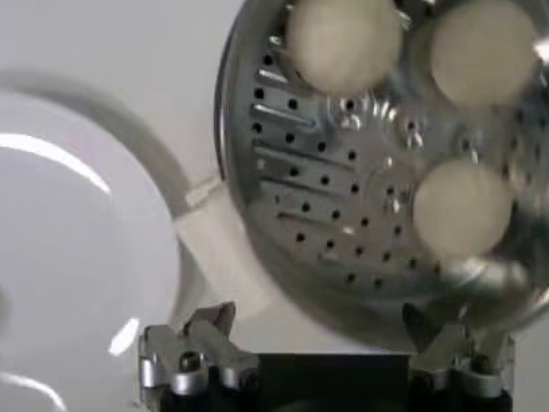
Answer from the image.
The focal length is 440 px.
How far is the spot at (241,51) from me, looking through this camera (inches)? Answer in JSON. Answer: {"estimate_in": 11.6}
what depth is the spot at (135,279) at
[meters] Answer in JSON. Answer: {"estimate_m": 0.459}
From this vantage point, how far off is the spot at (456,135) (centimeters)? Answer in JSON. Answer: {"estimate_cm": 34.1}
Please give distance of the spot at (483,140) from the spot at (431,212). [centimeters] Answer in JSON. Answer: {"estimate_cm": 7.9}
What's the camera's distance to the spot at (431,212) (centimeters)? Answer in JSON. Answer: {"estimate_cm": 32.7}
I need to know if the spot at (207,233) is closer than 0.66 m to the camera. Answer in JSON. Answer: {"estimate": true}
